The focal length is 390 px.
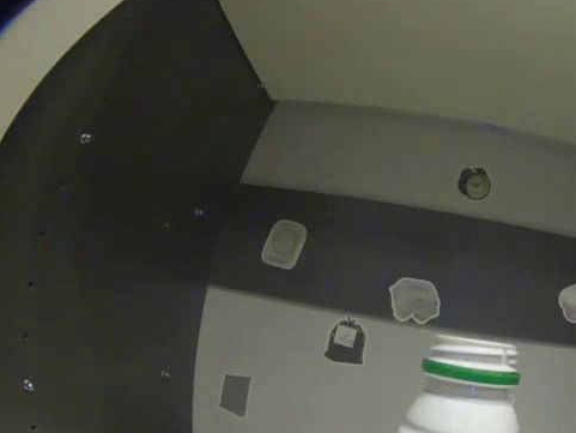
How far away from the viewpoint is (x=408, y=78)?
319 millimetres

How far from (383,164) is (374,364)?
0.682 ft

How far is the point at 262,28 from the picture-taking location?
0.309 m

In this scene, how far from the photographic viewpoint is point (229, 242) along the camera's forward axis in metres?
0.379

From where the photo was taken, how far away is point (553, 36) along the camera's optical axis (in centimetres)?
19.9

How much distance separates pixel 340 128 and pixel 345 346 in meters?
0.240

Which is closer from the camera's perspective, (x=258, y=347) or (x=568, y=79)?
(x=568, y=79)

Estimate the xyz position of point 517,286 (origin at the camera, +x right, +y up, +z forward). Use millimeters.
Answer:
(193, -65, 276)

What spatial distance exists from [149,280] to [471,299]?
27.0 centimetres

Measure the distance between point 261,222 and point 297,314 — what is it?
10.5cm

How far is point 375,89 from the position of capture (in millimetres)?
353

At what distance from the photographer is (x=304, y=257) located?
349 millimetres

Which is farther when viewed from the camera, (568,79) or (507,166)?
(507,166)

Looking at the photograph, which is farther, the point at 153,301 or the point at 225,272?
the point at 225,272

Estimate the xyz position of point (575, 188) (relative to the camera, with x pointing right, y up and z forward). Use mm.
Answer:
(265, 42, 289)

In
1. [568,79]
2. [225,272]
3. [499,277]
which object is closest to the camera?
[568,79]

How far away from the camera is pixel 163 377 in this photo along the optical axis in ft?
0.997

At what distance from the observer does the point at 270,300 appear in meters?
0.345

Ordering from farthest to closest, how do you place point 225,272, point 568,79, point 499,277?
point 225,272, point 499,277, point 568,79

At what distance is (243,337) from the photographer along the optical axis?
1.123 ft

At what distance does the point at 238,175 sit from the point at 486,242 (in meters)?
0.258

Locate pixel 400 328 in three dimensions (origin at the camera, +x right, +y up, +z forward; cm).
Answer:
(9.2, -10.6, 29.8)

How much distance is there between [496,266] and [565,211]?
9.6 centimetres
